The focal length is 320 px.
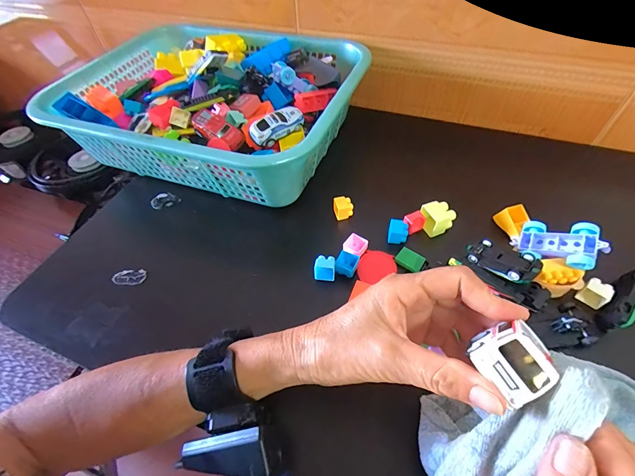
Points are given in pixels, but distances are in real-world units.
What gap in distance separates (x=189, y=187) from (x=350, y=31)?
12.44 inches

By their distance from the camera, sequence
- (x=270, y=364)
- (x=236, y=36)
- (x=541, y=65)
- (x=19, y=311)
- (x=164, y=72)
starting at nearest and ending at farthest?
1. (x=270, y=364)
2. (x=19, y=311)
3. (x=541, y=65)
4. (x=164, y=72)
5. (x=236, y=36)

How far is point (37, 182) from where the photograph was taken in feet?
2.14

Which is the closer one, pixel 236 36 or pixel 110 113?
pixel 110 113

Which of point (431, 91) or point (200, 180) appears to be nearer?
point (200, 180)

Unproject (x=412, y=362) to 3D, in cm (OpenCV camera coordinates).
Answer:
(5.2, 6.8, 17.4)

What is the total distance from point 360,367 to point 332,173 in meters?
0.41

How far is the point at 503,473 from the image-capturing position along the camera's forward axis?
172 mm

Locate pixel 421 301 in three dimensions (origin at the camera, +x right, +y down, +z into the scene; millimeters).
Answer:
(65, 40, 200)

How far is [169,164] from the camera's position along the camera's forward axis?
39.5 cm

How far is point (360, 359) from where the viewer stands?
0.19 m

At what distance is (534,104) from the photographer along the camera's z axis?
1.436ft

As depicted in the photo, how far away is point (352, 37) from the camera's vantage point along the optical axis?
1.499 feet

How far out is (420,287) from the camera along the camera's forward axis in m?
0.20

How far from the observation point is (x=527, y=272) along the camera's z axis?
28.2 cm

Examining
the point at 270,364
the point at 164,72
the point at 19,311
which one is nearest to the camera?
the point at 270,364

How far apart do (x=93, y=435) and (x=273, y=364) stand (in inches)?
5.40

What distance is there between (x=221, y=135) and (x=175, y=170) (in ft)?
0.29

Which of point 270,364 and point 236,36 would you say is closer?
point 270,364

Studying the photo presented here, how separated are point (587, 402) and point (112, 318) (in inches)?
14.61

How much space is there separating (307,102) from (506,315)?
0.33 metres

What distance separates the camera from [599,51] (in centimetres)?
37.7

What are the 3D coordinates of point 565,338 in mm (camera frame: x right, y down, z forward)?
(219, 89, 280)
